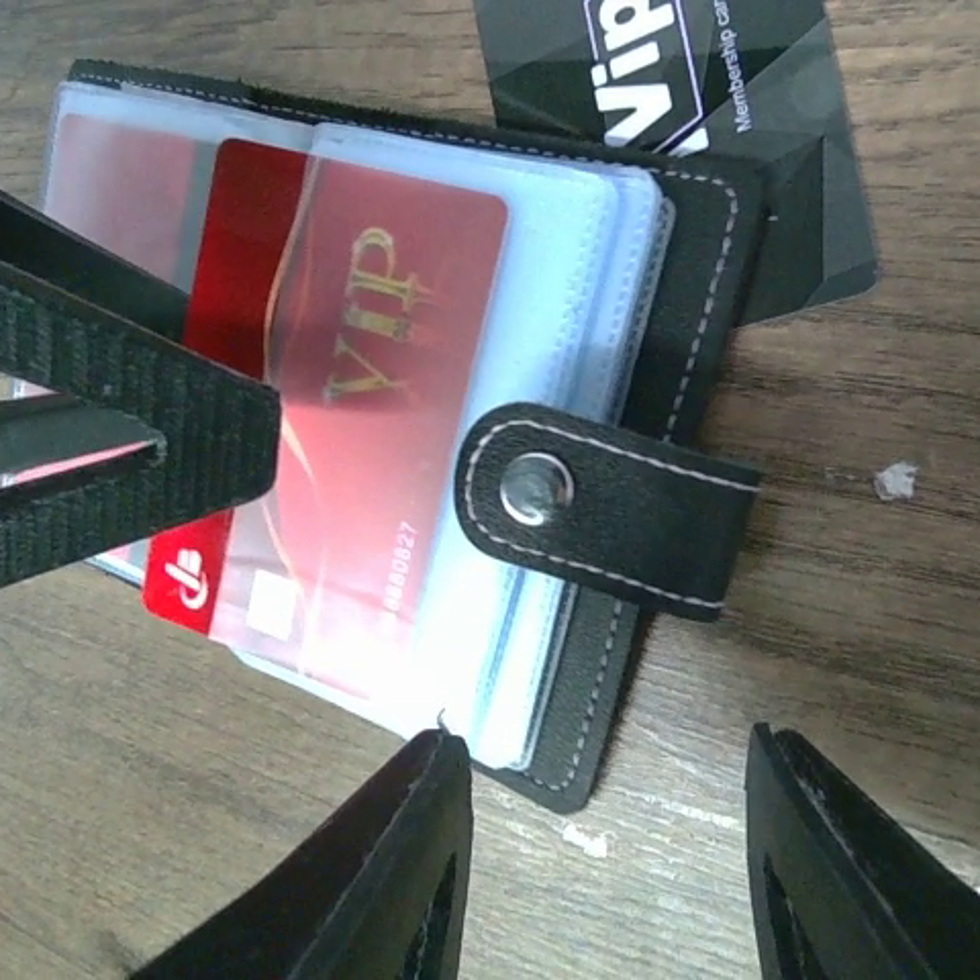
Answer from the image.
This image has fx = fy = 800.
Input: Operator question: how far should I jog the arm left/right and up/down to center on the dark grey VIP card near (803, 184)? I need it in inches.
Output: right 1.1, up 2.5
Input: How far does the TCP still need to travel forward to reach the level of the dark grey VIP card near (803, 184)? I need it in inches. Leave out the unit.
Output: 2.0
